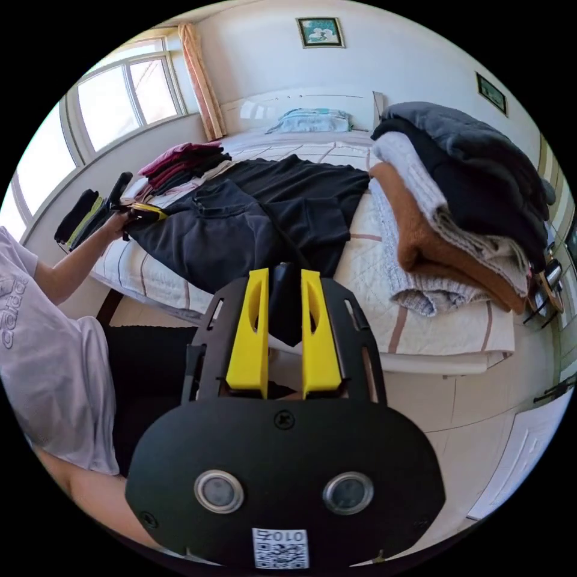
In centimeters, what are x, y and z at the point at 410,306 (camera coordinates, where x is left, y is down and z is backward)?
(-18.8, 1.9, -21.9)

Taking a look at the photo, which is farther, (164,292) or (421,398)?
(421,398)

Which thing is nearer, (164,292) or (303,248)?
(303,248)

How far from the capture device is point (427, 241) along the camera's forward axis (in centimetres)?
15.6

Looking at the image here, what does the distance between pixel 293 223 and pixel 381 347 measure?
0.291m

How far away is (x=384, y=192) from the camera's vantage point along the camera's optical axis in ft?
0.896

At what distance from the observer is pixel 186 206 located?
0.445m

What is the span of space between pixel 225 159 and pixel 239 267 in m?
0.840

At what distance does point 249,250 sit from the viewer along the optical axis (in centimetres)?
31.4

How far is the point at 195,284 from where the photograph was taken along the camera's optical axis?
1.055ft

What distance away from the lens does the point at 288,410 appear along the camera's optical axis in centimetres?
4.7

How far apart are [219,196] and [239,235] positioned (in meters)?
0.269

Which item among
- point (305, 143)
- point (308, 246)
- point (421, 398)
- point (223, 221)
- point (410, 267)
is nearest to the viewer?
point (410, 267)

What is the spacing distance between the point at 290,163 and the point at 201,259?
54.8 cm

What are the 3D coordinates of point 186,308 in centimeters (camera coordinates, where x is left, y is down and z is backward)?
(25.6, 3.7, -37.2)

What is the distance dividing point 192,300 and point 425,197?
17.99 inches

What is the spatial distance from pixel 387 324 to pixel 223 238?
1.196 feet

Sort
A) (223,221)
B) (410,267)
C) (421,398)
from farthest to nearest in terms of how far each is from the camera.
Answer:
(421,398), (223,221), (410,267)

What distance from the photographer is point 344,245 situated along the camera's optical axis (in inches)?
11.39

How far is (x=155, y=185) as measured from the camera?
60.6cm

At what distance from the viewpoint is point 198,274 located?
316 millimetres

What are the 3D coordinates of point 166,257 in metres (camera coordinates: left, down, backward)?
(0.287, -0.085, -0.326)
